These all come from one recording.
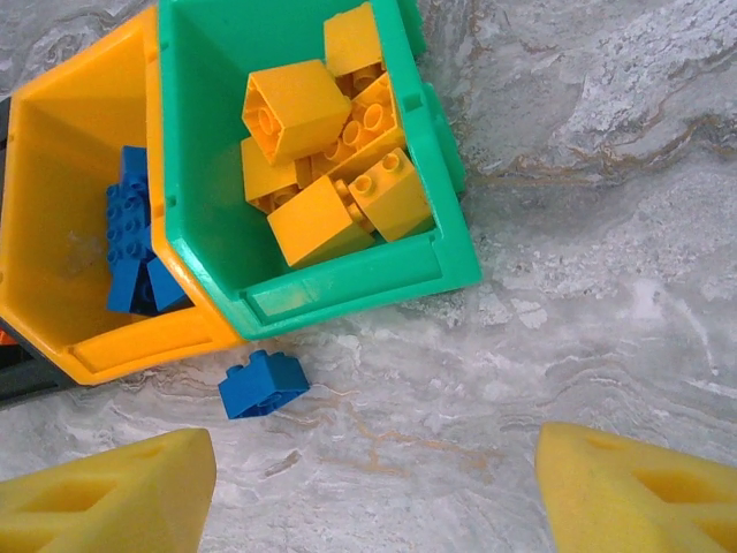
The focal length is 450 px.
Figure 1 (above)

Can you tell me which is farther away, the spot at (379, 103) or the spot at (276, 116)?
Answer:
spot at (379, 103)
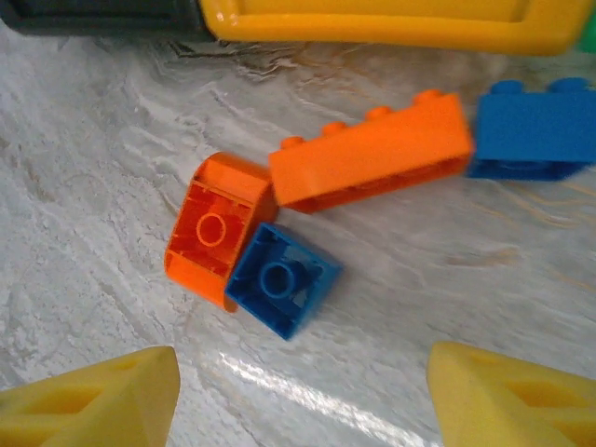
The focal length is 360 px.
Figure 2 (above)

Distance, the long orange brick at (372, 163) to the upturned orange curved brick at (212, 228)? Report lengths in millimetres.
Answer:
69
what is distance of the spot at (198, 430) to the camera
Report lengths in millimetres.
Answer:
165
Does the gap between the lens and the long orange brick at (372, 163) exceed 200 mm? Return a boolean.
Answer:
False
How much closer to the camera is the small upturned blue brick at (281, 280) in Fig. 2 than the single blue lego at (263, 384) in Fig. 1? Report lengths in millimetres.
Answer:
77
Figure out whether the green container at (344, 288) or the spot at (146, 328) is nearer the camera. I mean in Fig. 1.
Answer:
green container at (344, 288)
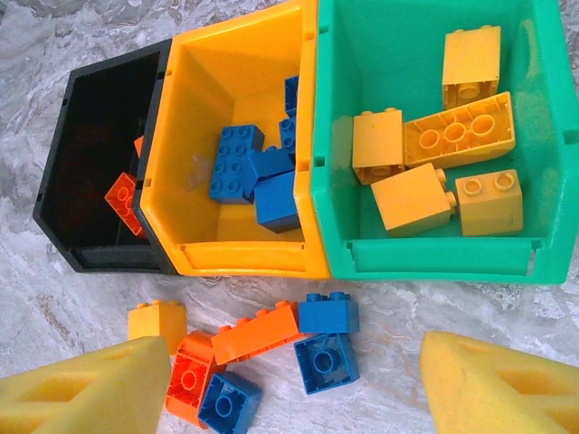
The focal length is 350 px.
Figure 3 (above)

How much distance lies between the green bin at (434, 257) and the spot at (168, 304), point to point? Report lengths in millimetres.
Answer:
206
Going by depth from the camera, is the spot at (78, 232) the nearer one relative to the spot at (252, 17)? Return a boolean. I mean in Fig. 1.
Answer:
False
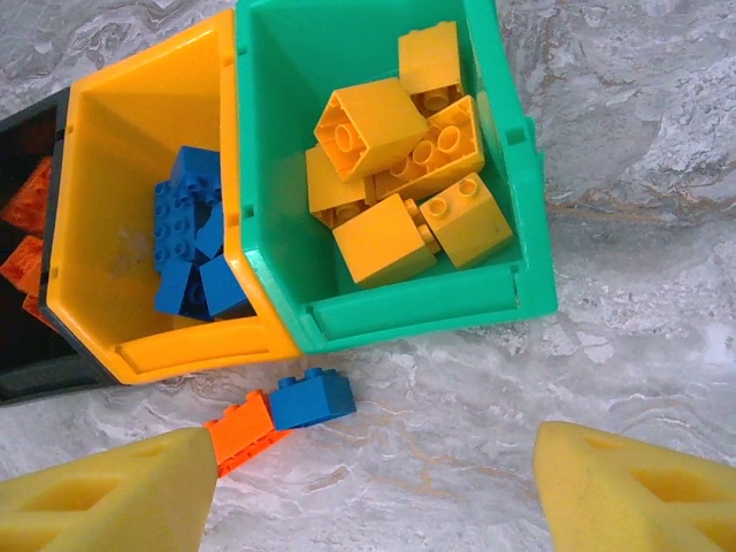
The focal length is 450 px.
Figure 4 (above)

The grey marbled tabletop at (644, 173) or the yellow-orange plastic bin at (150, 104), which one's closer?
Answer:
grey marbled tabletop
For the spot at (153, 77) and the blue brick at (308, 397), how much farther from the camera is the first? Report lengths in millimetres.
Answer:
43
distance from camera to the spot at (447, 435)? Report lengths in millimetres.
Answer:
219
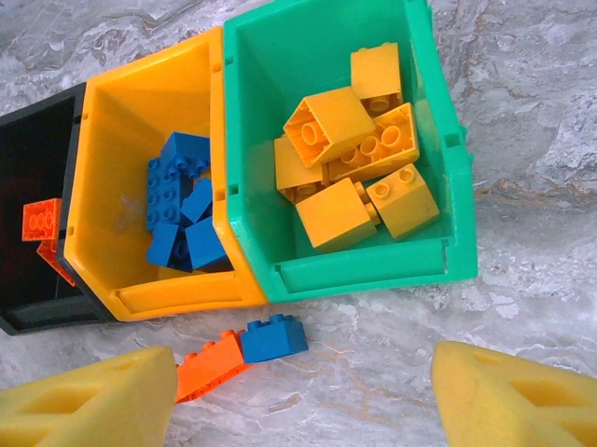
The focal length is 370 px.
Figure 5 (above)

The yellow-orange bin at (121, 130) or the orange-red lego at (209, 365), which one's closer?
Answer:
orange-red lego
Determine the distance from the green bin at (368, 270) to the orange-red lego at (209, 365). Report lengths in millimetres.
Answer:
118
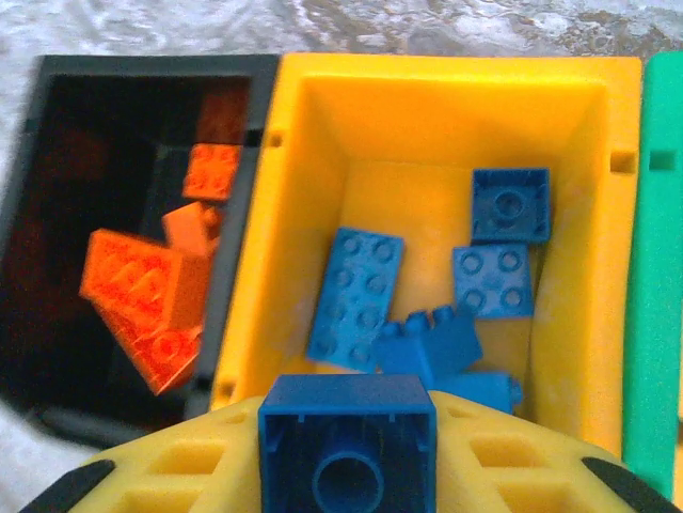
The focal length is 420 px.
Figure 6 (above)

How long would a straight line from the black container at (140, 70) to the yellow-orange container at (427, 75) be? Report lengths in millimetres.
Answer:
119
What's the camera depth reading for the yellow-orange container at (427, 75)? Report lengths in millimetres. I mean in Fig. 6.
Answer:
141
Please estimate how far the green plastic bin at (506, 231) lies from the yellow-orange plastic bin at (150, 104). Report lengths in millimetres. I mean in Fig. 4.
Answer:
229
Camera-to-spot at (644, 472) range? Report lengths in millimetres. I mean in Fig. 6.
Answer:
107
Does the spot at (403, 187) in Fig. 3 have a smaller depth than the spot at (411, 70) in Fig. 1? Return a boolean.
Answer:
False
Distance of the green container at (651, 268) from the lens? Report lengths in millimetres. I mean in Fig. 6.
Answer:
115
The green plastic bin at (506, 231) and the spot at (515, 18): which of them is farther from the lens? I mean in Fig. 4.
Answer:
spot at (515, 18)
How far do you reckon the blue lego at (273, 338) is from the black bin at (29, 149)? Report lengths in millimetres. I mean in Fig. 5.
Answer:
299
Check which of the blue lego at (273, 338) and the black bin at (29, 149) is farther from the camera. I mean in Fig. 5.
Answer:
black bin
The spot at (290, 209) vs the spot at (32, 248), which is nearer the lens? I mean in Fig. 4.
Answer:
spot at (290, 209)
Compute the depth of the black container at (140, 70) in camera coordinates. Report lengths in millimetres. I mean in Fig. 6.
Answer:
173
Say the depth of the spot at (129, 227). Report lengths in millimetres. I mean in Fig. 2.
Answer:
185
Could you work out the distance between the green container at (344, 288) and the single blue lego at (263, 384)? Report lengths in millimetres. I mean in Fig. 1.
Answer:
64
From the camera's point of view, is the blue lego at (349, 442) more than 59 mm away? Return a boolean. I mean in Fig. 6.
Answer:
True
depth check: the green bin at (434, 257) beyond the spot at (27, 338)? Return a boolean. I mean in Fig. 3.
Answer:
False
